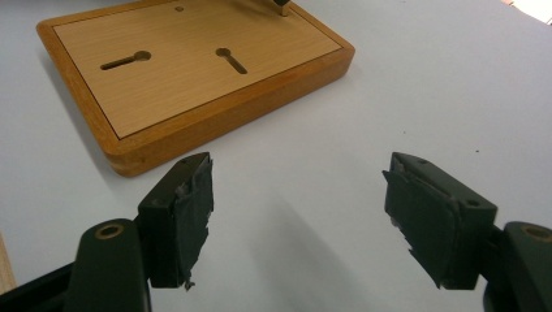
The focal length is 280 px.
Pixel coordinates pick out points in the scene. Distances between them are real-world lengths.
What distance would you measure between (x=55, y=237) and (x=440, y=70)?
284 millimetres

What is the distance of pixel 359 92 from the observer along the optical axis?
0.207 meters

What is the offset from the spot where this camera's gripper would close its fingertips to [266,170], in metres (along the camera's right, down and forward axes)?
(-0.014, 0.002, 0.046)

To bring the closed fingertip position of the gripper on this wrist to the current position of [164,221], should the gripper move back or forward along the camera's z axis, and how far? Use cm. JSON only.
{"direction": "back", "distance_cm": 4.6}

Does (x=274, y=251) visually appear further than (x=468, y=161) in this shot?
No

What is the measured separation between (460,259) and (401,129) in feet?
0.449

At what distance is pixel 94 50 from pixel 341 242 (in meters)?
0.174

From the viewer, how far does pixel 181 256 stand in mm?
69

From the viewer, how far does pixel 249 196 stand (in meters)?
0.148

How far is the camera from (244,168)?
0.517 ft

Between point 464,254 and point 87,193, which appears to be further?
point 87,193

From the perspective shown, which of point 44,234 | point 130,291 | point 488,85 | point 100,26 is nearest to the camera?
point 130,291

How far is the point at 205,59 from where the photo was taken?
171 mm

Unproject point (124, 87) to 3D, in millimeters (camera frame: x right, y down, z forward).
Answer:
(-80, -36, 149)

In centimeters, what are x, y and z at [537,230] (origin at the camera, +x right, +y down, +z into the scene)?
(5.8, 1.7, 6.3)

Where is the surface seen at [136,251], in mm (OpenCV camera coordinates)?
(-29, 20, 58)

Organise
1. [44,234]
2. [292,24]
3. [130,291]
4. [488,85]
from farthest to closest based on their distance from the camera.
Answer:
[488,85]
[292,24]
[44,234]
[130,291]

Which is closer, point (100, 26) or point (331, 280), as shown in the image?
point (331, 280)

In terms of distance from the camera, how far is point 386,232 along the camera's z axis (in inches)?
5.73

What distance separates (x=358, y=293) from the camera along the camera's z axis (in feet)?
0.415

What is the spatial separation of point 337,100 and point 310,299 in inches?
5.11

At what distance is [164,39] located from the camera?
17.6 centimetres

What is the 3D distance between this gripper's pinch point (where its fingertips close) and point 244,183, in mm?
48

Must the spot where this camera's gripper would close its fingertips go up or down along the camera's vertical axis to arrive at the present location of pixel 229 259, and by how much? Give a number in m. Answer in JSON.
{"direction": "down", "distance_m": 0.040}

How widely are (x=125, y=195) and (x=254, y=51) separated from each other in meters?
0.114

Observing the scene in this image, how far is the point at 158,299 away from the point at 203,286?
0.019 m

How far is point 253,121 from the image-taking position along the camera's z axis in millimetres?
177
